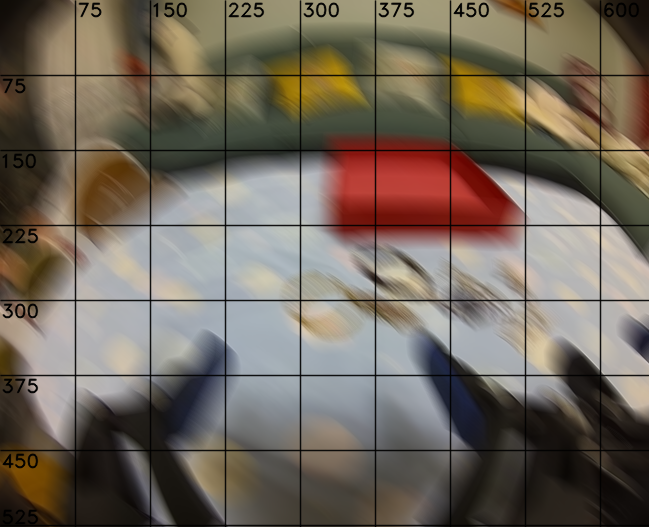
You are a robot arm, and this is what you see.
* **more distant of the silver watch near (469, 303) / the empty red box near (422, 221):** empty red box
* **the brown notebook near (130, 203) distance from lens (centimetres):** 43.6
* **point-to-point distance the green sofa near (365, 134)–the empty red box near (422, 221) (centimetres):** 74.1
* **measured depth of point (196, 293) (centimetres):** 23.1
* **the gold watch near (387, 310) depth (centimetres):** 21.3
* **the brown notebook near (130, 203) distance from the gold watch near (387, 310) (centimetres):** 58.7
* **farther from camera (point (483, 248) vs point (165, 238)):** point (165, 238)
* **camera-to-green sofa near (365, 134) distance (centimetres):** 84.2
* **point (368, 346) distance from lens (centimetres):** 19.7
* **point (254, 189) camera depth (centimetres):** 42.0
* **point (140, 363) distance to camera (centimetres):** 16.4
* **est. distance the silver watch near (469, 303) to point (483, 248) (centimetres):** 10.6
